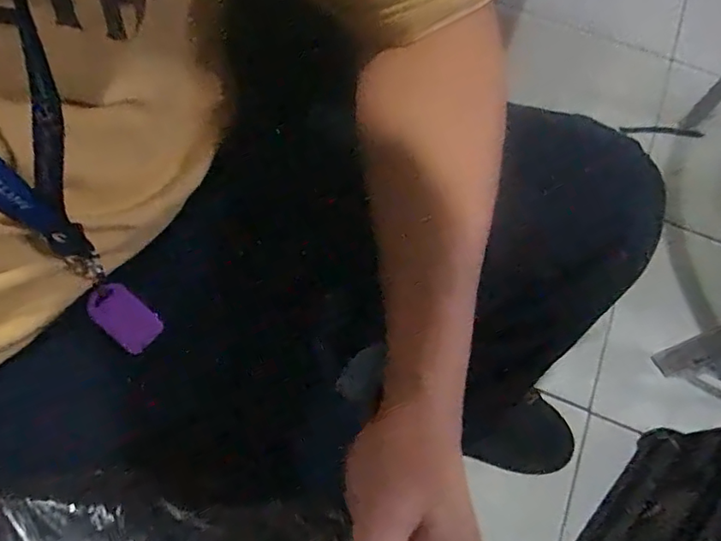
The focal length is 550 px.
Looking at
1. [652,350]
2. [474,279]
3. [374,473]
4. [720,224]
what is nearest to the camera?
[374,473]

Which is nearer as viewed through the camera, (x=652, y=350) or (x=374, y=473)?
(x=374, y=473)

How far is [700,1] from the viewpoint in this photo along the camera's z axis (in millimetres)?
1166

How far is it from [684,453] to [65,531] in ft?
2.390

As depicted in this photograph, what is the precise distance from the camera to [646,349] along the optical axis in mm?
934

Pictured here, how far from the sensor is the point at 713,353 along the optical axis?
3.052ft

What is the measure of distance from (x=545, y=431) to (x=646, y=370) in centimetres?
20.9

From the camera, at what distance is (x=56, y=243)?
11.50 inches

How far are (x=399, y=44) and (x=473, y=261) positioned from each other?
0.457 ft

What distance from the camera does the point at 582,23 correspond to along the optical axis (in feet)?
4.122

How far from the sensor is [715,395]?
0.897m

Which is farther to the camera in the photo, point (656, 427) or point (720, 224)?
point (720, 224)

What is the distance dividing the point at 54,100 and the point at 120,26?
0.154 ft

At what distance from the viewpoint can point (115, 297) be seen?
1.154 feet

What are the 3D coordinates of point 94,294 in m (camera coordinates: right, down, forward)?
(-0.170, 0.016, 0.350)

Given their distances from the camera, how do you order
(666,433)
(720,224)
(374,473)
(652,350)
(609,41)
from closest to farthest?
(374,473) < (666,433) < (652,350) < (720,224) < (609,41)

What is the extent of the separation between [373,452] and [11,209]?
0.685 feet

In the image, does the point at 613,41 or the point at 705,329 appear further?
the point at 613,41

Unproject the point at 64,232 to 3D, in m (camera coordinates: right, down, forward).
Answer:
(-0.153, -0.020, 0.284)

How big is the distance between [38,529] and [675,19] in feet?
4.629

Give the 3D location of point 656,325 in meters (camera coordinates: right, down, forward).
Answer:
(0.516, 0.096, 0.957)

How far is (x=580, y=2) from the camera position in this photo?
1.264m

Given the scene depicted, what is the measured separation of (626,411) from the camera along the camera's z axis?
0.883 metres
